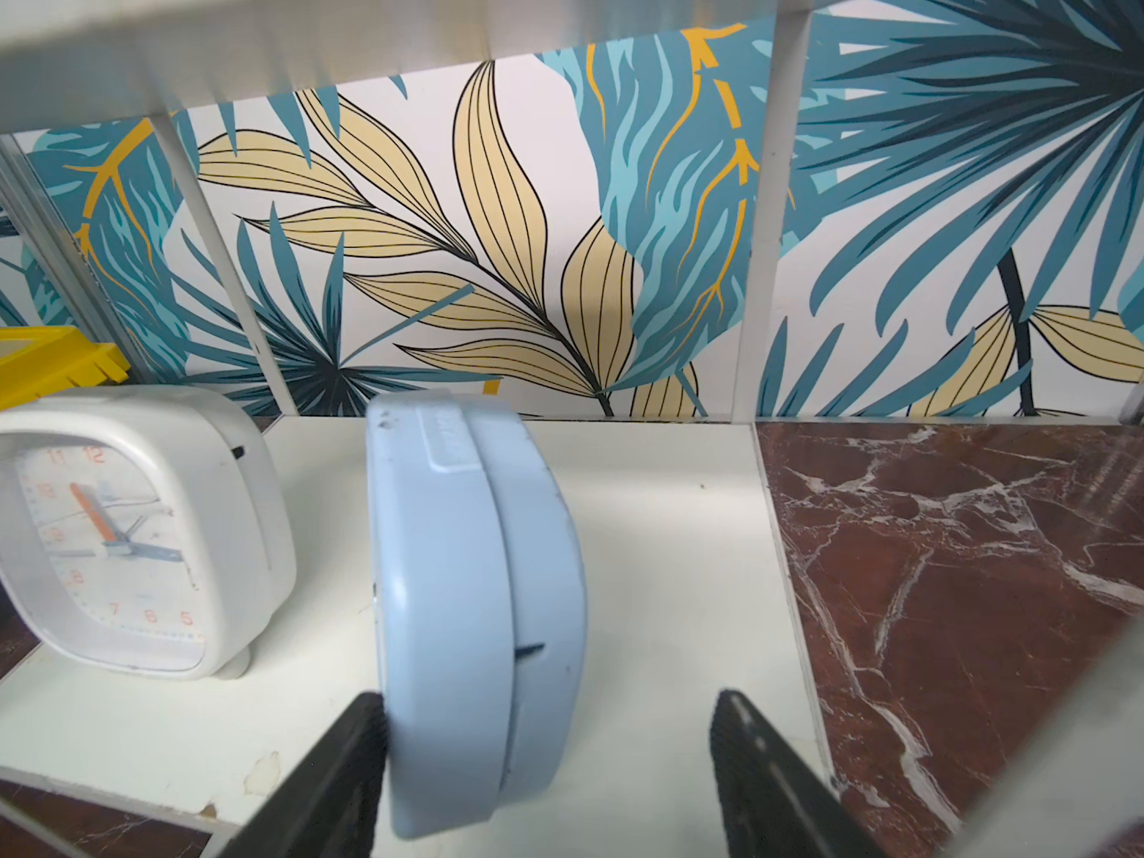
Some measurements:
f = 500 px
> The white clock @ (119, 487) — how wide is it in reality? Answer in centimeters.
Around 10.0 centimeters, I'd say.
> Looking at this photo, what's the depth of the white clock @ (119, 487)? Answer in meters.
0.159 meters or so.
